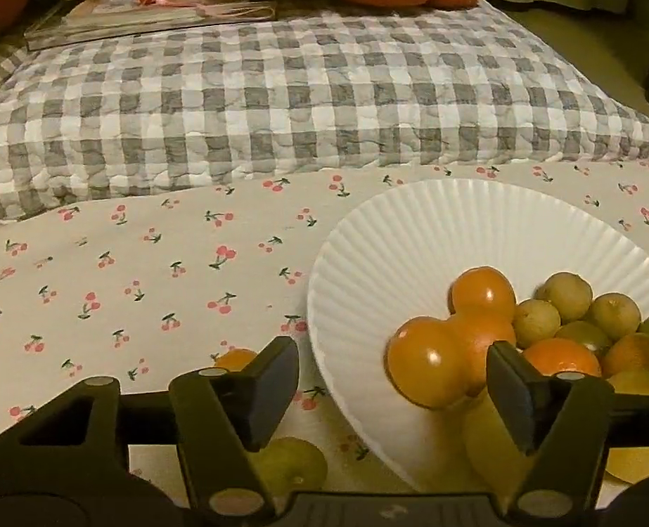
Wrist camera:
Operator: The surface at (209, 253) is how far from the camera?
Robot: 31.3 centimeters
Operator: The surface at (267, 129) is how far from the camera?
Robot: 35.1 centimeters
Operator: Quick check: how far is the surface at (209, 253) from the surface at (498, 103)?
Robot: 23.7 centimeters
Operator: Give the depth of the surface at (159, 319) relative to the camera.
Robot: 27.9 centimeters
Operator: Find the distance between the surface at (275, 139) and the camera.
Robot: 35.2 centimeters
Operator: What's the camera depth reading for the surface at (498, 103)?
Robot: 36.7 centimeters
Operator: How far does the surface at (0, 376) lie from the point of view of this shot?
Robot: 24.9 centimeters
